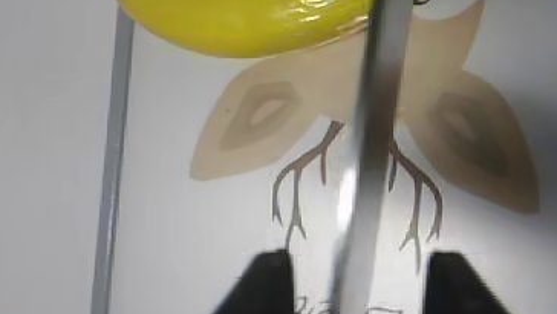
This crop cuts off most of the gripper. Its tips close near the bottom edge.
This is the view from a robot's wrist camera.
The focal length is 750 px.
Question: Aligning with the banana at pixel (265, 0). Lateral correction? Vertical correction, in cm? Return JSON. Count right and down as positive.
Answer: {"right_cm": -3.2, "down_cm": -1.4}

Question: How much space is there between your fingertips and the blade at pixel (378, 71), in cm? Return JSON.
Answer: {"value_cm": 18.4}

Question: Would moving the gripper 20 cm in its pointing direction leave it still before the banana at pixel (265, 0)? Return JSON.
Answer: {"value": false}

